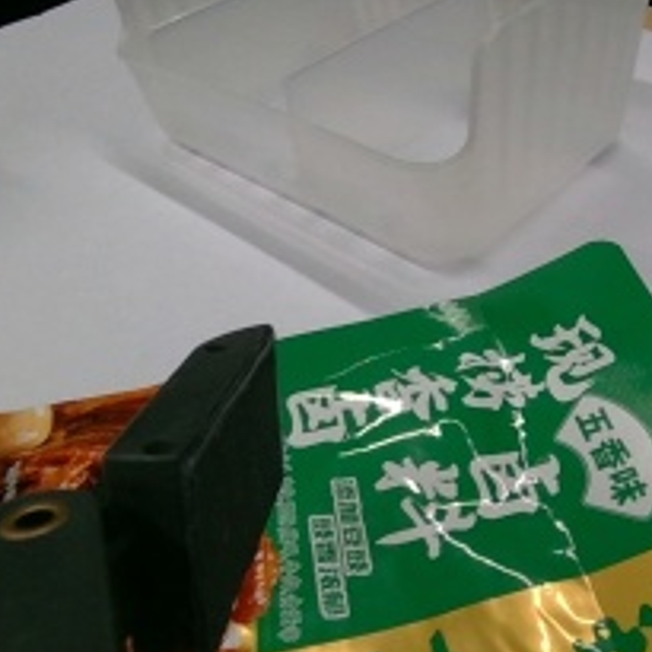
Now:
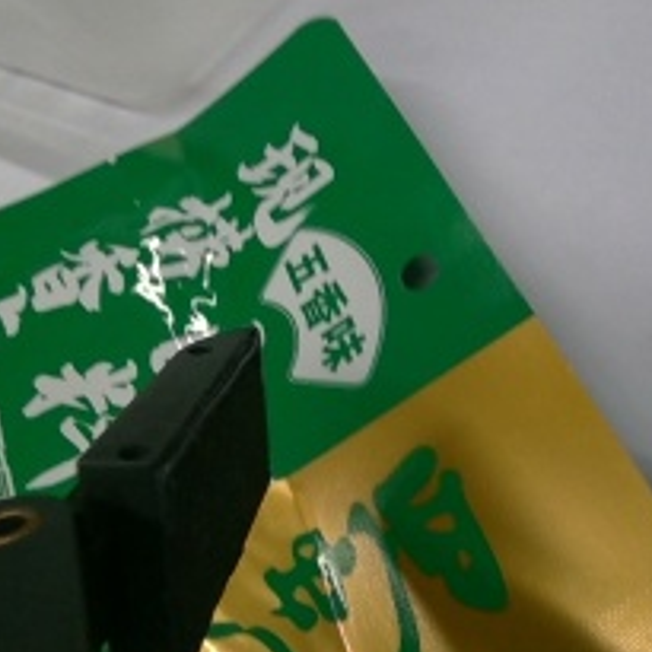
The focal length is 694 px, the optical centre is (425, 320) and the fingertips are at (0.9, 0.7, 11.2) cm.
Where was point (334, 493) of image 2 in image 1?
[626, 594]
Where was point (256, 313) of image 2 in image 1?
[552, 449]
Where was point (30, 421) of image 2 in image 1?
[379, 493]
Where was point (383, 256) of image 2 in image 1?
out of view
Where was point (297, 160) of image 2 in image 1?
[583, 341]
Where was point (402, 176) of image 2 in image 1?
out of view
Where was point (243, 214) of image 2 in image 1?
[536, 372]
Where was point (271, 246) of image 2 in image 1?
[562, 401]
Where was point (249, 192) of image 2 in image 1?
[541, 356]
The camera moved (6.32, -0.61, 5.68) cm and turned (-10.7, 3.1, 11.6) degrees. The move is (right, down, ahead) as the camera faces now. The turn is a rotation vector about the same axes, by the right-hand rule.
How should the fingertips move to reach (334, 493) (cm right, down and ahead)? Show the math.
In image 1: (626, 594)
Lens distortion: small
With the camera's turn undone = (626, 594) rotated by (10.7, -3.1, -11.6) degrees = (612, 412)
Parallax in x = 612 - 334 = 278 px
Pixels from centre = 612 - 425 = 187 px
Depth = (focal length * move right - pixels from centre * move ahead) / parallax = (694 * 6.32 - 187 * 5.68) / 278 = (4386.08 - 1062.16) / 278 = 3323.92 / 278 = 12.0 cm
Right of the camera = (x - centre x) * depth / focal length = (334 - 425) * 12.0 / 694 = -1.6 cm
Down from the camera = (y - centre y) * depth / focal length = (493 - 320) * 12.0 / 694 = 3.0 cm
Offset = (right, down, depth) - fingertips = (-1.6, 3.0, 12.0) - (0.9, 0.7, 11.2) = (-2.5, 2.3, 0.8) cm
Would the fingertips close on that exact spot? no
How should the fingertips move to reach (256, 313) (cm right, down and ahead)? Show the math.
In image 1: (552, 449)
Lens distortion: small
With the camera's turn undone = (552, 449) rotated by (10.7, -3.1, -11.6) degrees = (522, 295)
Parallax in x = 522 - 256 = 266 px
Pixels from centre = 522 - 425 = 97 px
Depth = (focal length * move right - pixels from centre * move ahead) / parallax = (694 * 6.32 - 97 * 5.68) / 266 = (4386.08 - 550.96) / 266 = 3835.12 / 266 = 14.4 cm
Right of the camera = (x - centre x) * depth / focal length = (256 - 425) * 14.4 / 694 = -3.5 cm
Down from the camera = (y - centre y) * depth / focal length = (313 - 320) * 14.4 / 694 = -0.1 cm
Offset = (right, down, depth) - fingertips = (-3.5, -0.1, 14.4) - (0.9, 0.7, 11.2) = (-4.4, -0.8, 3.2) cm
Would the fingertips close on that exact spot? no
